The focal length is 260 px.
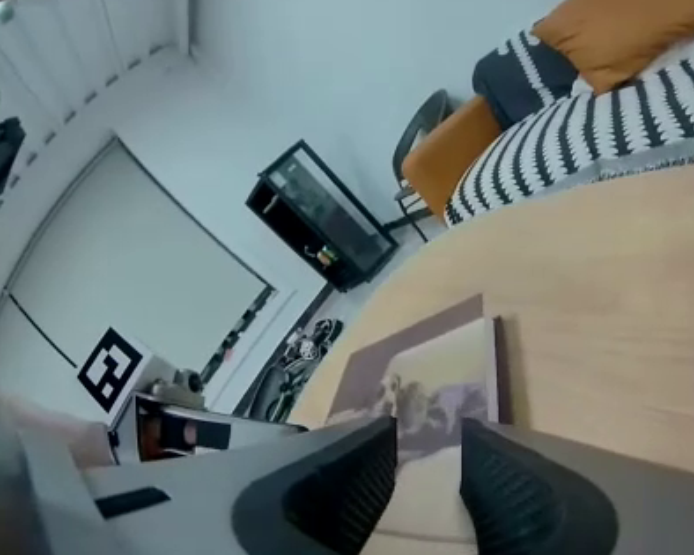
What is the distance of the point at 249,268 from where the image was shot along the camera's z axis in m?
2.584

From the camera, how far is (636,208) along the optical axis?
5.07 inches

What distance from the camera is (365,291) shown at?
1971mm

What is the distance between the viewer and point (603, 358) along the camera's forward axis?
0.097 m

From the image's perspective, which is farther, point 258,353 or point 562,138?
point 258,353

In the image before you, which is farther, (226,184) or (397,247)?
(226,184)

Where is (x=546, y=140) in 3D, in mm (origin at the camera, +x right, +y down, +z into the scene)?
(460, -350, 489)

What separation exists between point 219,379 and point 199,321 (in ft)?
1.769

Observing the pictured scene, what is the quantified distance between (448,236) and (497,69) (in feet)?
3.204

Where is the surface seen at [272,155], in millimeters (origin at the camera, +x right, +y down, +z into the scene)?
(-740, -1131, 2495)

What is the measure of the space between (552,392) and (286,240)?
2164 mm

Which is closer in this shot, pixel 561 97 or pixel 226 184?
pixel 561 97

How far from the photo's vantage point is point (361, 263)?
2029mm

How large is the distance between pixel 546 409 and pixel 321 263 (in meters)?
2.200

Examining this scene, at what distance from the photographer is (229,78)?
2256 mm

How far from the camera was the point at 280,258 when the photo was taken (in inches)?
101.88

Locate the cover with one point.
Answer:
(432, 372)

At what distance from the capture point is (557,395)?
0.353 ft
